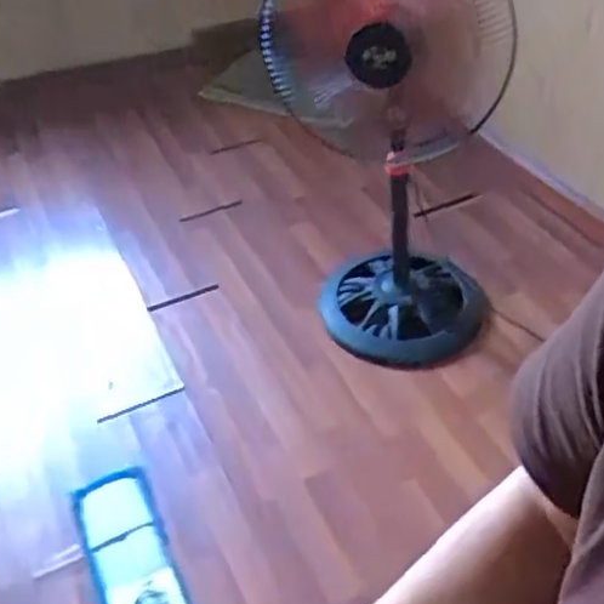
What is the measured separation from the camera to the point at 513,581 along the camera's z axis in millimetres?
452

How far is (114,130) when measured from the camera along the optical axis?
87.29 inches

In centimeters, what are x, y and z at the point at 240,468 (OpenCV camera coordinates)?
(-11.7, 31.9, 155.9)

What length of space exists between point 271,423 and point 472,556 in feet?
3.879

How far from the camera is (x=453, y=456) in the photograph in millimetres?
1625

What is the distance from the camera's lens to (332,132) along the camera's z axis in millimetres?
1433

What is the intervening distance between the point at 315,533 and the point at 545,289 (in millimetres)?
750

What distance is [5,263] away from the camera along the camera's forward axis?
7.239ft

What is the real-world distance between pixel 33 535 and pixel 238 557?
0.379 meters

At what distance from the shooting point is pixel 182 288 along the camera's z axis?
1.983 metres

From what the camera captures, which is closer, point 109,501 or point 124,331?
point 109,501

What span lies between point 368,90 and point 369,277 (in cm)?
64.4

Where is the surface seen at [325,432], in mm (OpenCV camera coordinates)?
(48, 263, 1634)

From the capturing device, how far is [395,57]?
4.414 feet

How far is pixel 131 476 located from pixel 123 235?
78.2 centimetres

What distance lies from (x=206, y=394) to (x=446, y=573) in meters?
1.275

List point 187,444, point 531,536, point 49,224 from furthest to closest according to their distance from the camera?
1. point 49,224
2. point 187,444
3. point 531,536

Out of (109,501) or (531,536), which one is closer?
(531,536)

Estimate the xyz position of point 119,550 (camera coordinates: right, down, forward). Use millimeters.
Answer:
(-326, 443, 1465)

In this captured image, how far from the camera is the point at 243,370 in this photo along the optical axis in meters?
1.759

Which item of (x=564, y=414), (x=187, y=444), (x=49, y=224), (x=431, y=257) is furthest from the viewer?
(x=49, y=224)

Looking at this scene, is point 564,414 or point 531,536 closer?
point 564,414

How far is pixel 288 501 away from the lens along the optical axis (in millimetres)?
1539
